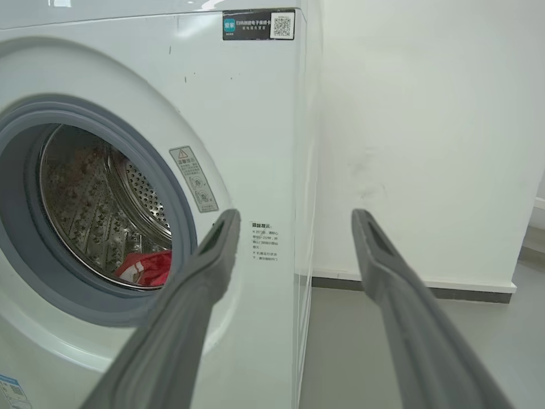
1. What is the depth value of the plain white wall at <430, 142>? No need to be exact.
31 inches
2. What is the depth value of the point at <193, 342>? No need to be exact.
3 inches
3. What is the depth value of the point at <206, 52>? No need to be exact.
11 inches
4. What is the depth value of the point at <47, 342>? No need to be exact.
19 inches
